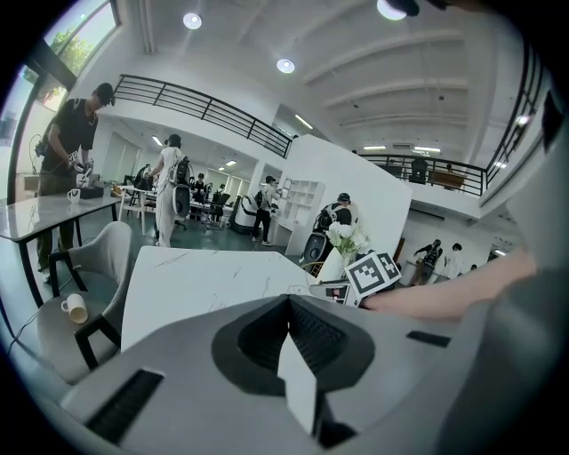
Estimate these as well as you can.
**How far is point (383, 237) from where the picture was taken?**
I'd estimate 2.106 metres.

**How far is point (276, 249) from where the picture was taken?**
I'd estimate 3.272 metres.

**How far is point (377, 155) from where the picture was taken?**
I'd estimate 3.504 metres.

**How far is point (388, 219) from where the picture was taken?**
I'd estimate 2.055 metres.

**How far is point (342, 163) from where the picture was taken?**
I'd estimate 2.844 metres.

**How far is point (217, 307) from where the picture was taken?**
I'd estimate 0.311 metres.

